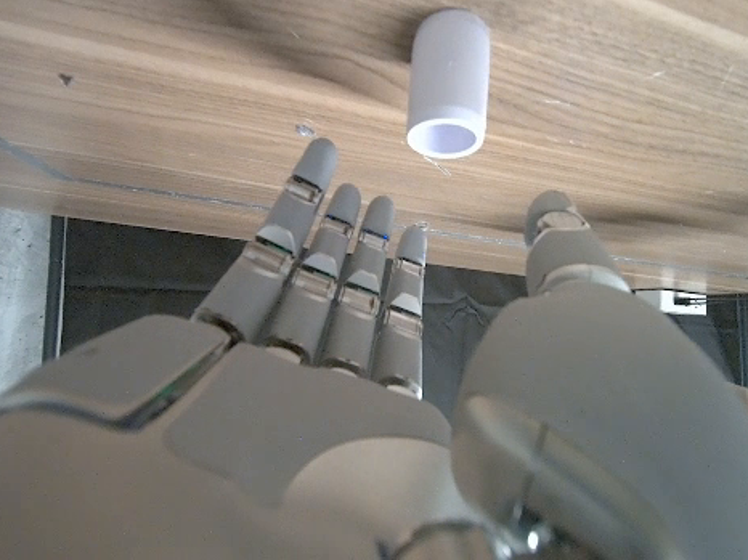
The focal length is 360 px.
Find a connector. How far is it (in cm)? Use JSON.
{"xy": [448, 82], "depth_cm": 13.6}
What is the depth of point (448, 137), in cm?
16.0
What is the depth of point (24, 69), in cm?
20.4
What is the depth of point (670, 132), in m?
0.211
